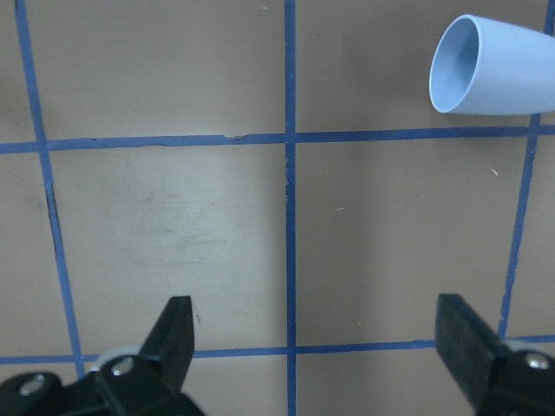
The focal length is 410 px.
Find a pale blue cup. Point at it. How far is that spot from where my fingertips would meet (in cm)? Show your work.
Where the fingertips would meet: at (313, 305), depth: about 15.9 cm
Pale blue cup: at (492, 65), depth: about 30.9 cm
Forward = object depth - fingertip depth = 30.9 - 15.9 = 15.0 cm
Right of the fingertips: about 14.7 cm
Down from the fingertips: about -14.6 cm
Total distance = sqrt(forward^2 + right^2 + down^2) = sqrt(15.0^2 + 14.7^2 + (-14.6)^2) = 25.6 cm
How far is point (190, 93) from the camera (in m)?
0.379
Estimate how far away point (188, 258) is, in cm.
42.5
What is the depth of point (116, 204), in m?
0.406
